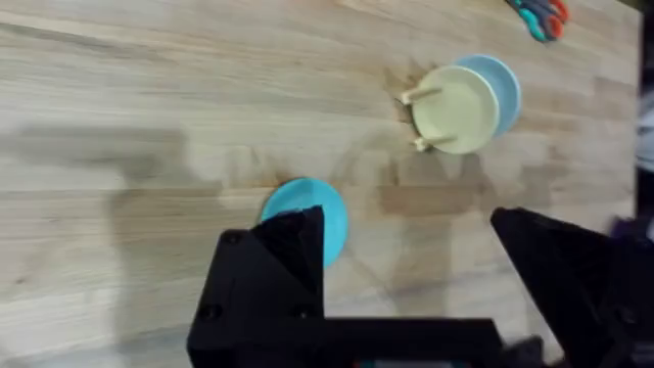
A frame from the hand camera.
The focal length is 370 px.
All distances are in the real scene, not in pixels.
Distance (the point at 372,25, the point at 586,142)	22.3 in
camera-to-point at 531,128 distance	26.5 in
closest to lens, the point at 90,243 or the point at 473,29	The point at 90,243
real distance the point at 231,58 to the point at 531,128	21.7 in
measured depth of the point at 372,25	19.4 in
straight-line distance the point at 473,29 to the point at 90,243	23.6 in
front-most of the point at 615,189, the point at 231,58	The point at 231,58
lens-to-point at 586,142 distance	30.3 in
